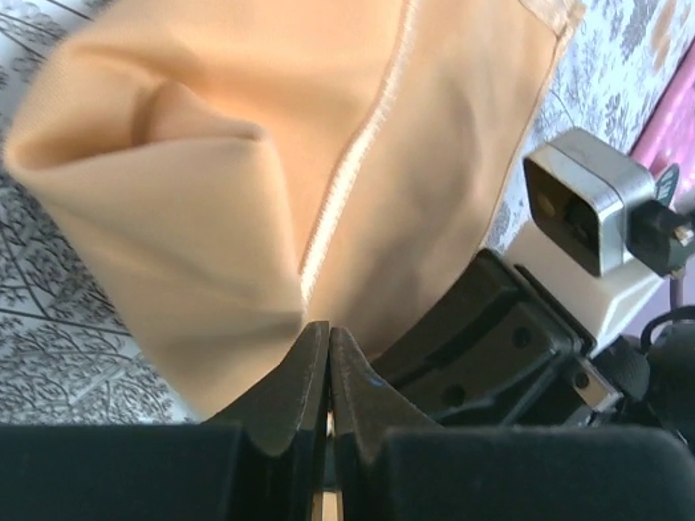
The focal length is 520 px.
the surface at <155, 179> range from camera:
3.8 inches
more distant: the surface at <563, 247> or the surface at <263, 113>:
The surface at <563, 247>
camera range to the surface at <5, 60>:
3.7 inches
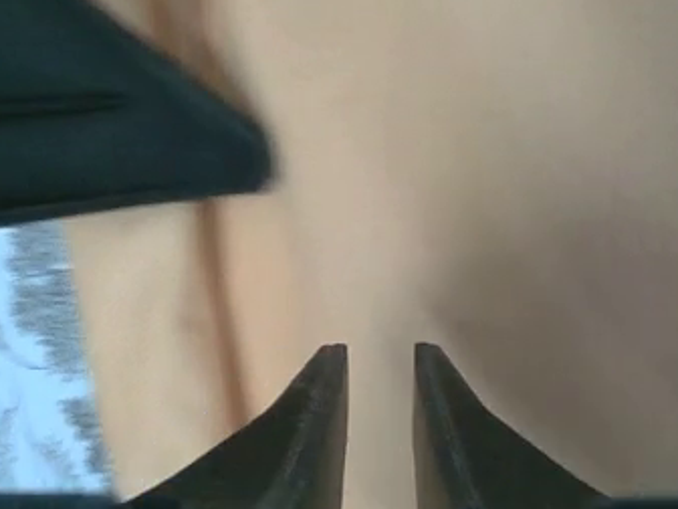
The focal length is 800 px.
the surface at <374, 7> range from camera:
6.8 inches
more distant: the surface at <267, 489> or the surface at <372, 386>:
The surface at <372, 386>
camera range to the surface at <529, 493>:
3.1 inches
